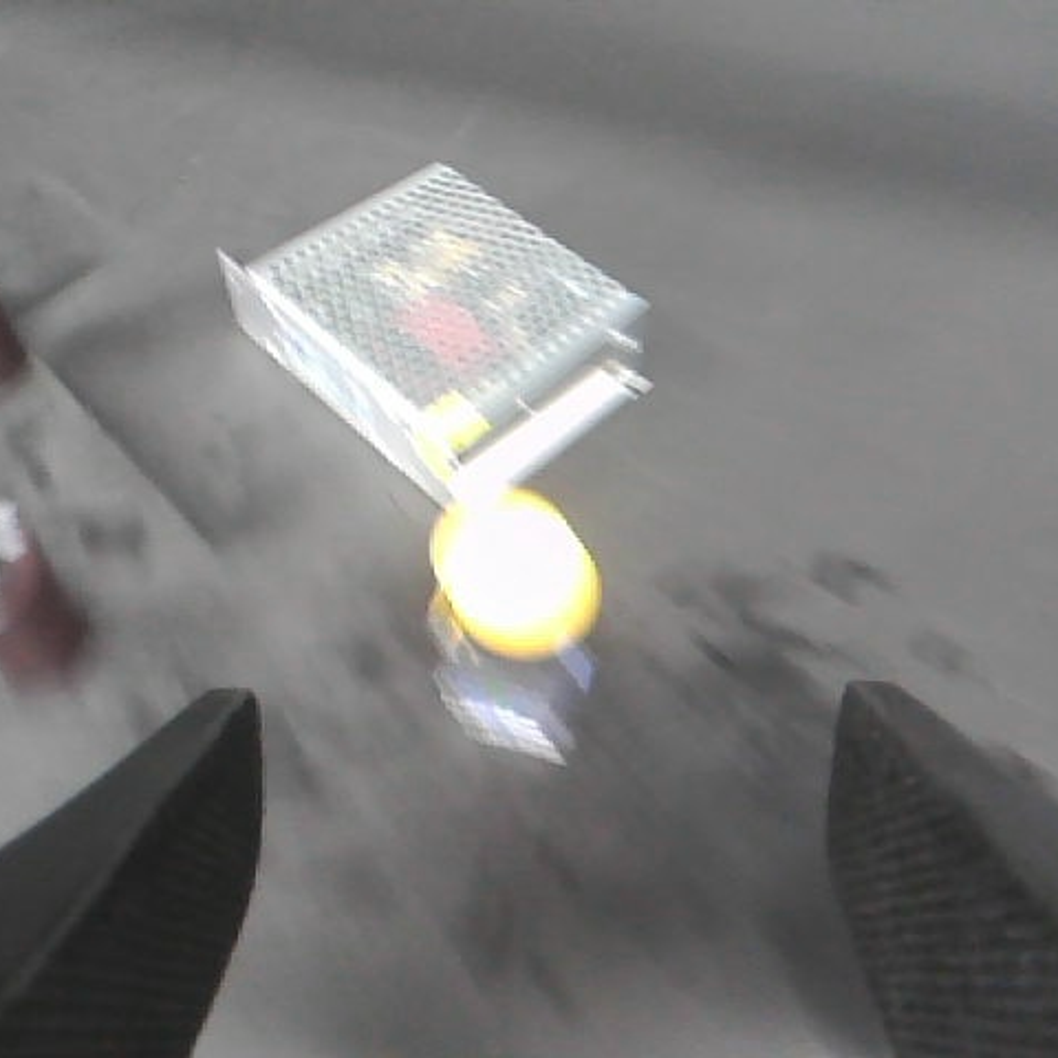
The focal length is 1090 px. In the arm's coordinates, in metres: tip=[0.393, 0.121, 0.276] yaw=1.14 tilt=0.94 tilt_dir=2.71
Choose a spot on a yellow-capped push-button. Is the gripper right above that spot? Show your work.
Yellow-capped push-button: pixel (516, 580)
Going straight down, the gripper lands at: (527, 1021)
Gap right in the picture ≈ -0.005 m
Gap up in the picture ≈ 0.093 m
Picture right, in the arm's axes = (cos(yaw), sin(yaw)) = (cos(1.14), sin(1.14)) = (0.418, 0.909)
Picture up, in the arm's axes = (-sin(yaw), cos(yaw)) = (-0.909, 0.418)
Move = gap right × picture right + gap up × picture up = -0.005 × (0.418, 0.909) + 0.093 × (-0.909, 0.418) = (-0.087, 0.034) m
Goal = tip + move = (0.393, 0.121) + (-0.087, 0.034) = (0.306, 0.155) m
Distance to move = √((-0.087)² + 0.034²) = 0.093 m
Lined up (within 0.02 m)? 0.093 ≥ 0.02, so no
